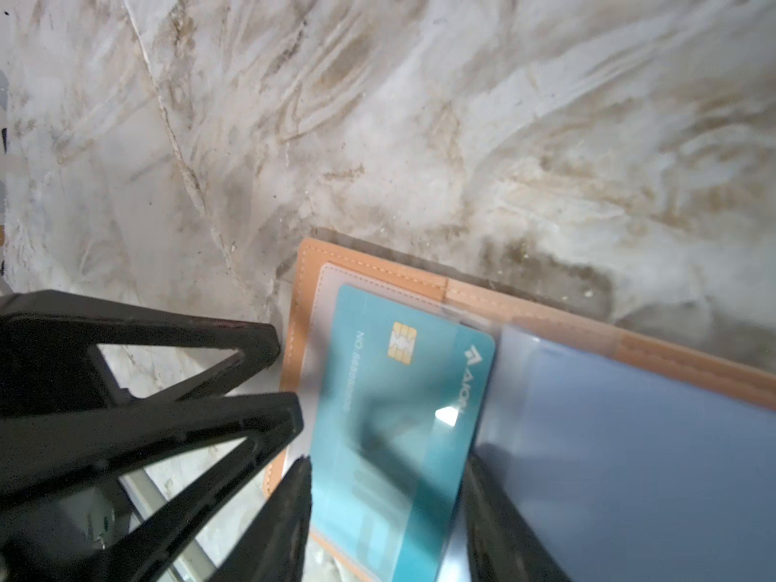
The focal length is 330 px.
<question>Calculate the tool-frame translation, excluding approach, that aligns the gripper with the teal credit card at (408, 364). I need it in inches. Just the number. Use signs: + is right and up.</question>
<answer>(0.3, 0.9)</answer>
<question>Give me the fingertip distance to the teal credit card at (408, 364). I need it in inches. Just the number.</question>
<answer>1.2</answer>
